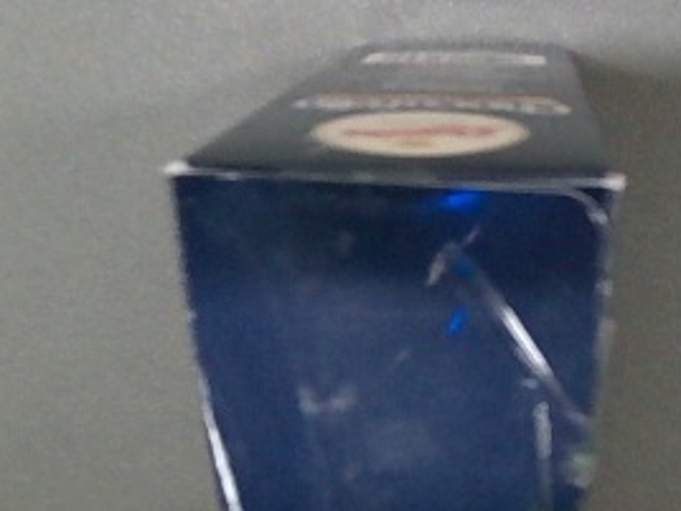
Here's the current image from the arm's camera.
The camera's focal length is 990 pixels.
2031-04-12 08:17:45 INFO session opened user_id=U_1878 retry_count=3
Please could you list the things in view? A dark blue box, a grey surface
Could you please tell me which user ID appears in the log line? U_1878
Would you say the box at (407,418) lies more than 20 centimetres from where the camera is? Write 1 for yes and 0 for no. 0
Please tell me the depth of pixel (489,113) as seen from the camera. Around 11.3 centimetres
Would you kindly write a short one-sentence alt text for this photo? A blurry close-up of a dark blue package with a shiny end, resting on a plain grey surface.
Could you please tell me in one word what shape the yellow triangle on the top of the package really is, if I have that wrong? Oval
